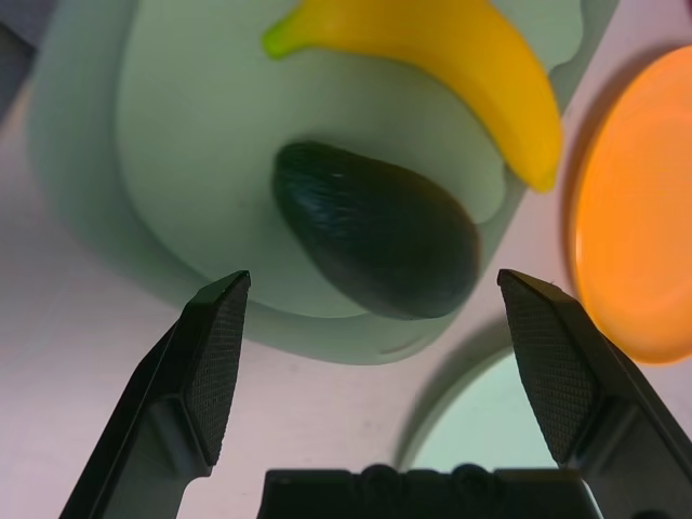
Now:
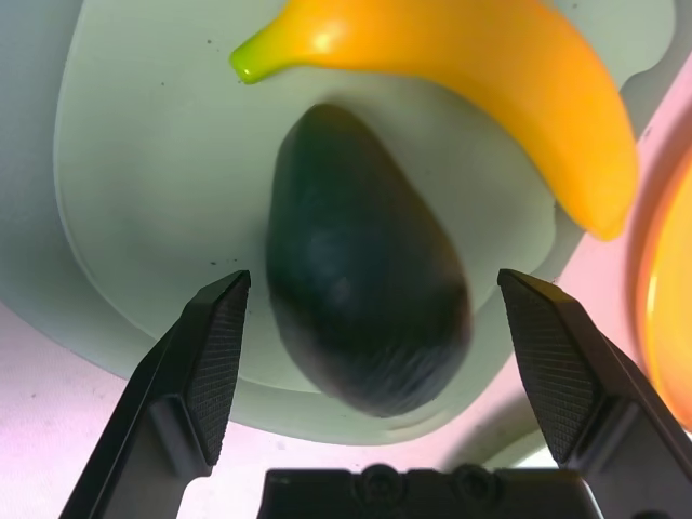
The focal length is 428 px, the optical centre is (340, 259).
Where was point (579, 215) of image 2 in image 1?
[522, 173]
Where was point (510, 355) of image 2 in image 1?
[475, 288]
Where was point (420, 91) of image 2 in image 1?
[401, 72]
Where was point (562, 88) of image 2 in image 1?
[507, 69]
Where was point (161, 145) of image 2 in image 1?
[199, 108]
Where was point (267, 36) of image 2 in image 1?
[289, 23]
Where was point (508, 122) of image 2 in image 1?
[468, 96]
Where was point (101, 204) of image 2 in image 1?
[148, 156]
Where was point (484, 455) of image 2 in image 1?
[457, 375]
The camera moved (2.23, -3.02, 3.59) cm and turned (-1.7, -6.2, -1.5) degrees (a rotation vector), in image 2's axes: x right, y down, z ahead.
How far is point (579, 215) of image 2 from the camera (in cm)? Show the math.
In image 1: (522, 173)
Lens distortion: small
Without the rotation = (522, 173) rotated by (1.7, 6.2, 1.5) degrees = (584, 160)
Shift in y = 160 − 215 = -55 px
Pixels from centre = 160 − 259 = -99 px
Depth = (focal length × move down − pixels from centre × move ahead) ÷ shift = (428 × (-3.02) − (-99) × 3.59) ÷ (-55) = (-1292.56 − (-355.41)) ÷ (-55) = -937.15 ÷ (-55) = 17.0 cm
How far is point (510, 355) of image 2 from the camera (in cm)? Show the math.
In image 1: (475, 288)
Lens distortion: small
Without the rotation = (475, 288) rotated by (1.7, 6.2, 1.5) degrees = (527, 280)
Shift in y = 280 − 355 = -75 px
Pixels from centre = 280 − 259 = 21 px
Depth = (focal length × move down − pixels from centre × move ahead) ÷ shift = (428 × (-3.02) − 21 × 3.59) ÷ (-75) = (-1292.56 − 75.39) ÷ (-75) = -1367.95 ÷ (-75) = 18.2 cm
